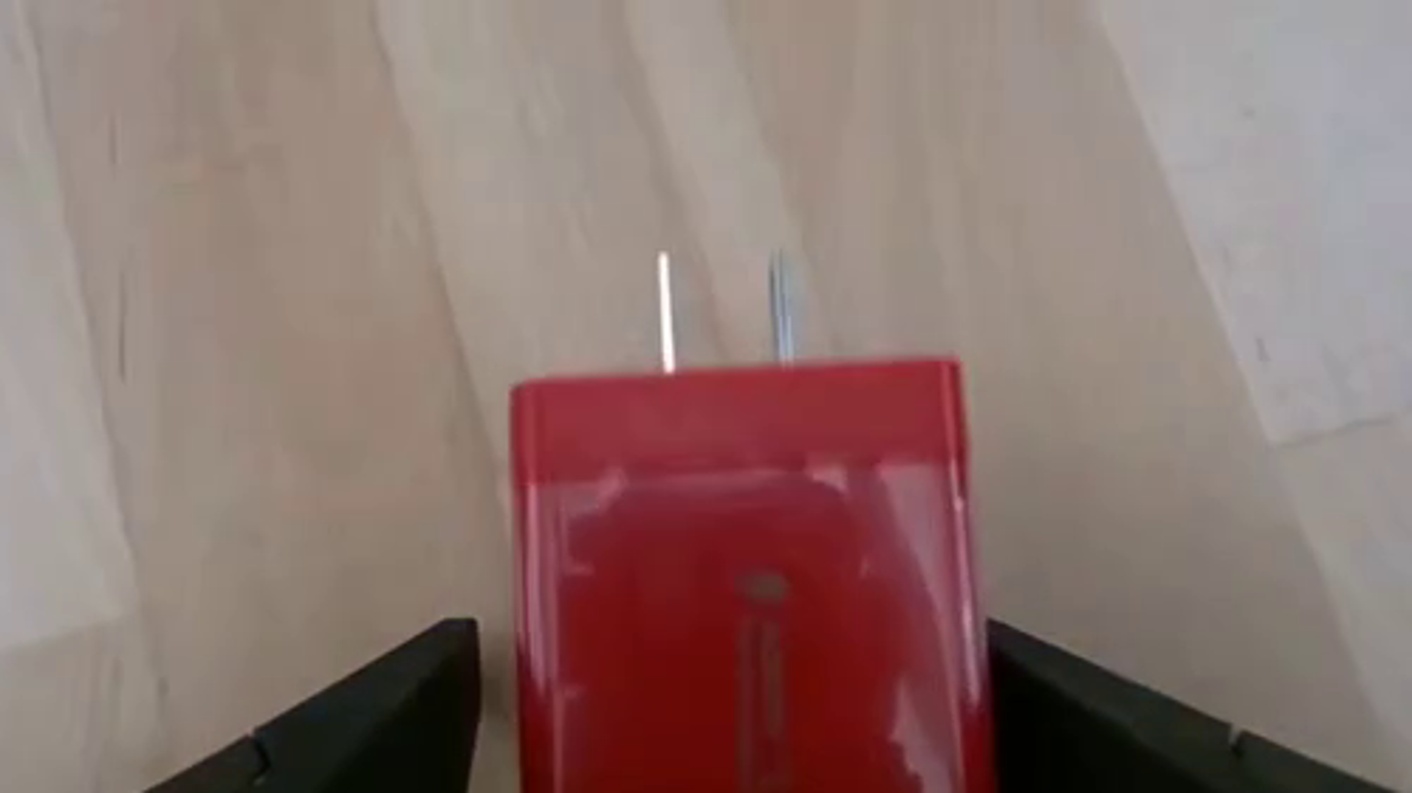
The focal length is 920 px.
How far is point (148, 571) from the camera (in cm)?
11.5
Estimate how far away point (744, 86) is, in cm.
12.1
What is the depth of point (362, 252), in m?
0.12
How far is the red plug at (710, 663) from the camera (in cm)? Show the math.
Real size ≈ 4.3 cm
Endpoints: (519, 674), (982, 648)
Size in pixels = √((982 - 519)² + (674 - 648)²) = 464 px
Distance = focal length · real size / size in pixels = 920 · 4.3 / 464 = 8.5 cm
